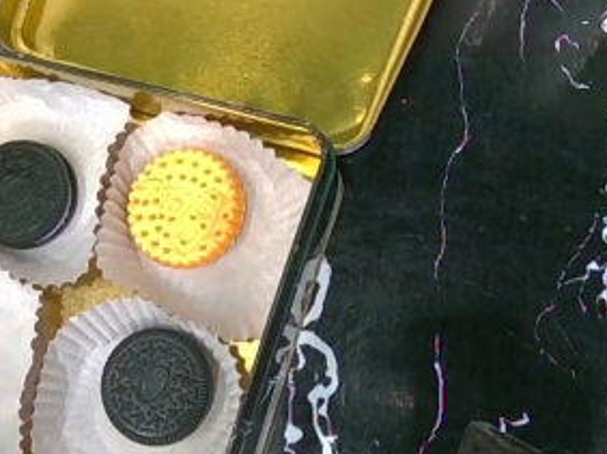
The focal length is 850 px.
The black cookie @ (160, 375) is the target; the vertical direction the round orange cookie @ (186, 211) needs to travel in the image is down.
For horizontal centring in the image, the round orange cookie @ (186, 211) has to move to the right.
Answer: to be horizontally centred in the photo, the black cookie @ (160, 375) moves right.
